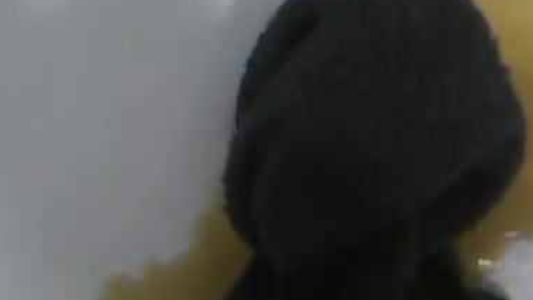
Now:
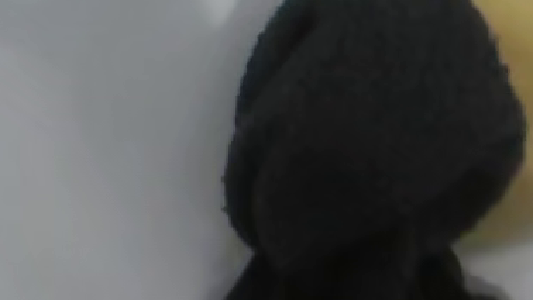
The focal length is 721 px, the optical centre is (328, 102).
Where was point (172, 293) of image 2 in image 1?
out of view
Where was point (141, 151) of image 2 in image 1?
[14, 239]
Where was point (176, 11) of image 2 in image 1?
[45, 110]
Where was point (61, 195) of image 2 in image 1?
out of view
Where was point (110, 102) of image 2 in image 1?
out of view
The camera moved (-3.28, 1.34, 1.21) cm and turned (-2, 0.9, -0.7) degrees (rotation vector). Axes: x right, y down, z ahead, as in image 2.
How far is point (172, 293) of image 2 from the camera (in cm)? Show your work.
Match in image 1: out of view, so can't triangulate
Estimated depth ≈ 14.6 cm
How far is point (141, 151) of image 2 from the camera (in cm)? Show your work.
Match in image 1: (14, 239)
Lens distortion: small
Corrected for the turn = (14, 239) rotated by (2, -0.9, 0.7) degrees = (1, 210)
Disparity in x = 1 − 141 = -140 px
Pixels from centre = 1 − 328 = -327 px
Depth = (focal length × move right − pixels from centre × move ahead) ÷ disparity = (721 × (-3.28) − (-327) × 1.21) ÷ (-140) = (-2364.88 − (-395.67)) ÷ (-140) = -1969.21 ÷ (-140) = 14.1 cm
